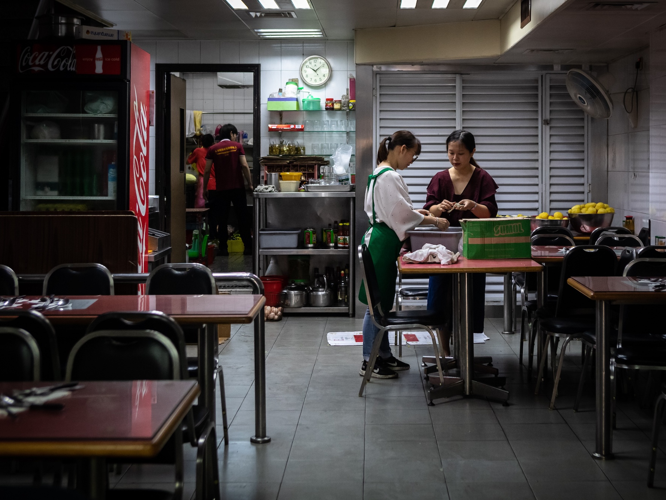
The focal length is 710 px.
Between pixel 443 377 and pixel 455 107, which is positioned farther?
pixel 455 107

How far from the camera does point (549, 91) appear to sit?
732 centimetres

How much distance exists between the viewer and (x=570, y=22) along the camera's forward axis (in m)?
5.24

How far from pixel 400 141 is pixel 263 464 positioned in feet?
7.98

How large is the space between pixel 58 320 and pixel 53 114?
2757mm

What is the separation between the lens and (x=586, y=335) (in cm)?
404

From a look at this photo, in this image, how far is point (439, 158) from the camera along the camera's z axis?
7524mm

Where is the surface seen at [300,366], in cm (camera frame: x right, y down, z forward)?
(-25, 89, 537)

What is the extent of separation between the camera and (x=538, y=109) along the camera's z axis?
7384mm

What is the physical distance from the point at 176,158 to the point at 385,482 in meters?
5.99

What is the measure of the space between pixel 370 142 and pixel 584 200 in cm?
234

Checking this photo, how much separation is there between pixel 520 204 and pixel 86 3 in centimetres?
469

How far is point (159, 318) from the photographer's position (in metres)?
2.49

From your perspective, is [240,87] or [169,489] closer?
[169,489]

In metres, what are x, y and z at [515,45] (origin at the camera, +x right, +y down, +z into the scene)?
(1.63, -1.83, 6.26)

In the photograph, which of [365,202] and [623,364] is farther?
[365,202]

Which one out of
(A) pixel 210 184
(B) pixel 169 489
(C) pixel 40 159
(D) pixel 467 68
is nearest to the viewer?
(B) pixel 169 489

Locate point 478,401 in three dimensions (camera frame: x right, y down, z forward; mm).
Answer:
(917, 952, 4418)

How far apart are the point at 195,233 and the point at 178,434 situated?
8.37 metres

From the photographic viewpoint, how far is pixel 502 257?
436 cm

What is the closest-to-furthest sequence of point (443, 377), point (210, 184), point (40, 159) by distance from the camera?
point (443, 377)
point (40, 159)
point (210, 184)

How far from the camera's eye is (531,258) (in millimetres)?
4393

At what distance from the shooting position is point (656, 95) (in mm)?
5681
